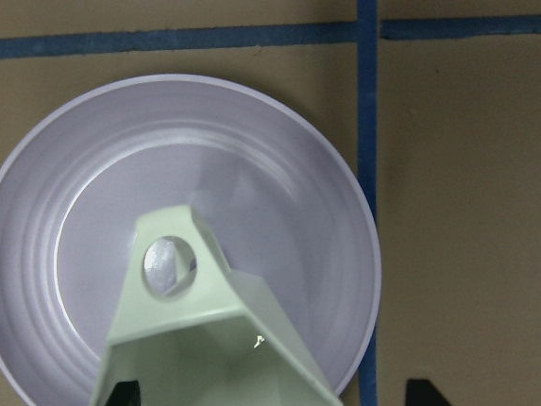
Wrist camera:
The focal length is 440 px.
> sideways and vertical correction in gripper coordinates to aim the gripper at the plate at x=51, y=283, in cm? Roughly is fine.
11 cm left, 2 cm up.
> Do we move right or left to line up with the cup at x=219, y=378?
Left.
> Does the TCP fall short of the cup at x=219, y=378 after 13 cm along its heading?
Nope.
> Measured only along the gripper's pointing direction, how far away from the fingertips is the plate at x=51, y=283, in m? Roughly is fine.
0.07 m.
